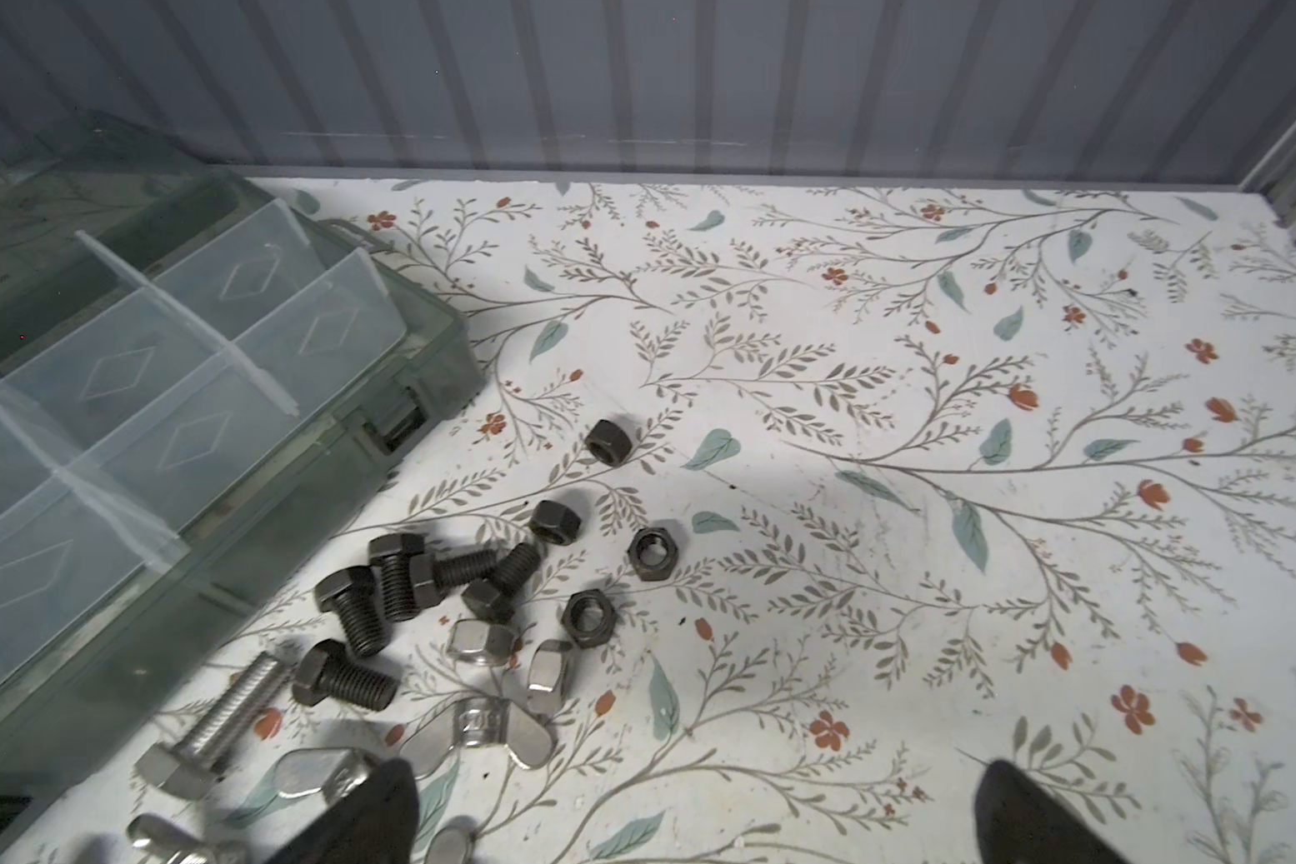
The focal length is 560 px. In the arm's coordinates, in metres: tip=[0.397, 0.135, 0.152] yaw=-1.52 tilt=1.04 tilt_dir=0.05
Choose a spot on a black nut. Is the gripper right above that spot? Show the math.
Black nut: pixel (652, 554)
Going straight down, the gripper lands at: (691, 826)
Error right in the picture ≈ -0.019 m
Error up in the picture ≈ 0.103 m
Picture right, in the arm's axes = (cos(yaw), sin(yaw)) = (cos(-1.52), sin(-1.52)) = (0.051, -0.999)
Picture up, in the arm's axes = (-sin(yaw), cos(yaw)) = (0.999, 0.051)
Move = error right × picture right + error up × picture up = -0.019 × (0.051, -0.999) + 0.103 × (0.999, 0.051) = (0.102, 0.024) m
Goal = tip + move = (0.397, 0.135) + (0.102, 0.024) = (0.499, 0.159) m
Length of the move = √(0.102² + 0.024²) = 0.105 m
Lined up (within 0.02 m)? 0.105 ≥ 0.02, so no
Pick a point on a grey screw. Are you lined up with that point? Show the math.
Grey screw: pixel (179, 769)
Going straight down, the gripper lands at: (691, 826)
Error right in the picture ≈ -0.184 m
Error up in the picture ≈ 0.016 m
Picture right, in the arm's axes = (cos(yaw), sin(yaw)) = (cos(-1.52), sin(-1.52)) = (0.051, -0.999)
Picture up, in the arm's axes = (-sin(yaw), cos(yaw)) = (0.999, 0.051)
Move = error right × picture right + error up × picture up = -0.184 × (0.051, -0.999) + 0.016 × (0.999, 0.051) = (0.007, 0.185) m
Goal = tip + move = (0.397, 0.135) + (0.007, 0.185) = (0.404, 0.320) m
Length of the move = √(0.007² + 0.185²) = 0.185 m
Lined up (within 0.02 m)? 0.185 ≥ 0.02, so no
